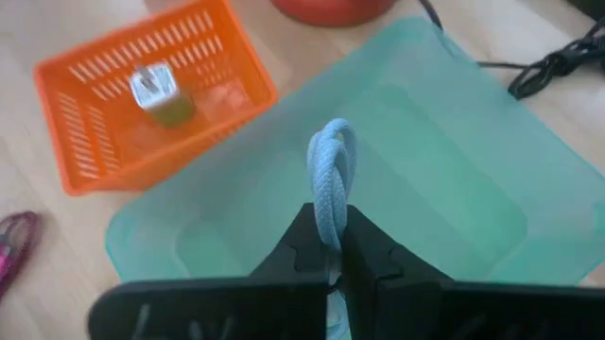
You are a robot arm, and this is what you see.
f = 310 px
farther item, the spot at pixel (355, 236) vs the spot at pixel (360, 110):
The spot at pixel (360, 110)
the spot at pixel (166, 44) distance from lens:
26.2 cm
the spot at pixel (517, 42) camera depth:
28.9 cm
